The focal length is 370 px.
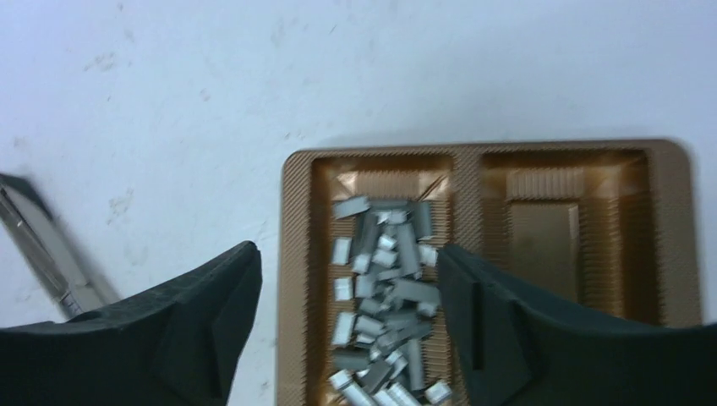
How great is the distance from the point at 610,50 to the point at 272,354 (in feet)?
1.124

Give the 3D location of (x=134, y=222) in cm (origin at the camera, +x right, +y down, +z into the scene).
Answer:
(-20.0, 1.8, 32.8)

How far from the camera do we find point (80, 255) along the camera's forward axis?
33.6 cm

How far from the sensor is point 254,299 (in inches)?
5.52

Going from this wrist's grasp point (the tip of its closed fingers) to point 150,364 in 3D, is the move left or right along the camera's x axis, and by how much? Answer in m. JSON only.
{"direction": "left", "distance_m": 0.036}

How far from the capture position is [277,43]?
31.7 centimetres

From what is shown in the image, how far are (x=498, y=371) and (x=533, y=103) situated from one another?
0.773ft

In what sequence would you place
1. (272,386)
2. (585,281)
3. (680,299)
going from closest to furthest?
(680,299), (585,281), (272,386)

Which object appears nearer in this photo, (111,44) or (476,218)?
(476,218)

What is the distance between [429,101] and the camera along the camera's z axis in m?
0.286

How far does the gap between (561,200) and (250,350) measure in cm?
26.2

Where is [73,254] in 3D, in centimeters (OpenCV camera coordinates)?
(-26.3, 4.8, 33.7)

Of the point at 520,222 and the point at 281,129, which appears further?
the point at 281,129

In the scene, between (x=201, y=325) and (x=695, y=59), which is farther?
(x=695, y=59)

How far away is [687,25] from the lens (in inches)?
10.03

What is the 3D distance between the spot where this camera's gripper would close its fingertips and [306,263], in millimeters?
108

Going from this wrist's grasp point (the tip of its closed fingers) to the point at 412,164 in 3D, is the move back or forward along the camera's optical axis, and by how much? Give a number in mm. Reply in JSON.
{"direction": "forward", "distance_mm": 116}

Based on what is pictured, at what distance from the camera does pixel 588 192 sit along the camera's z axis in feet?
0.822

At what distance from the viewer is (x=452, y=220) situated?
0.826 feet

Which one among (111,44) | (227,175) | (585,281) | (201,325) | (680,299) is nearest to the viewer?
(201,325)

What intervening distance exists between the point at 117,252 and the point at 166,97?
147 mm

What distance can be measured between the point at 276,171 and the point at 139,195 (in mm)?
134

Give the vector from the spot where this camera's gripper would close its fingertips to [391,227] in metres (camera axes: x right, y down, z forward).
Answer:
(0.029, 0.001, 0.128)

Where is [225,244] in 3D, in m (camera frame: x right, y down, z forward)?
(-0.110, 0.035, 0.308)

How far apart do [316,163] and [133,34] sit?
245 millimetres

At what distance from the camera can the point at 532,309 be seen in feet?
0.255

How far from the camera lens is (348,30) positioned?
0.999 ft
